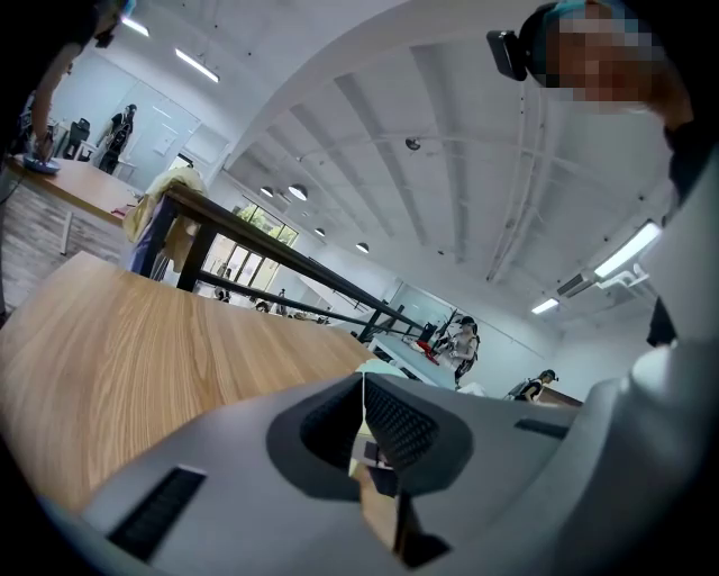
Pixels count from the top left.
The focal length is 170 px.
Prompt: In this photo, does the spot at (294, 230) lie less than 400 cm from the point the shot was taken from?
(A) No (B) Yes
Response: (A)

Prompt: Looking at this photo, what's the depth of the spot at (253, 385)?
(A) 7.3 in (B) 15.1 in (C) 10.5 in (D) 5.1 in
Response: (C)

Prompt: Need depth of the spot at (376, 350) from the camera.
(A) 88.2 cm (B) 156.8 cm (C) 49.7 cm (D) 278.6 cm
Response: (B)

